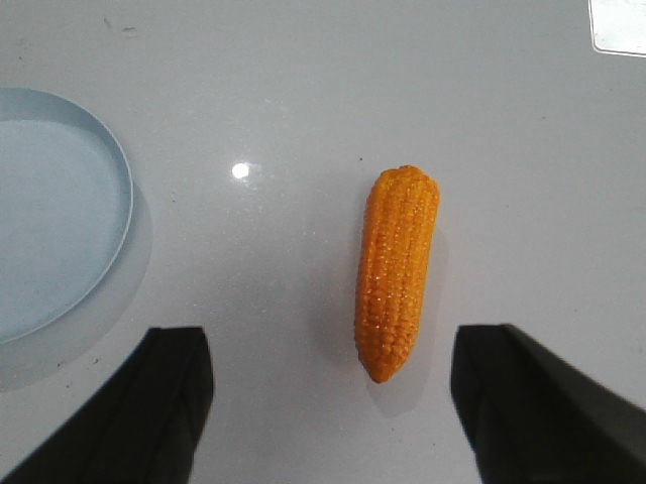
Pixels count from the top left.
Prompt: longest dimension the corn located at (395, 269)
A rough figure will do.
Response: 14 cm

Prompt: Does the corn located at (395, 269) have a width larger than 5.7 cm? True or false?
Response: False

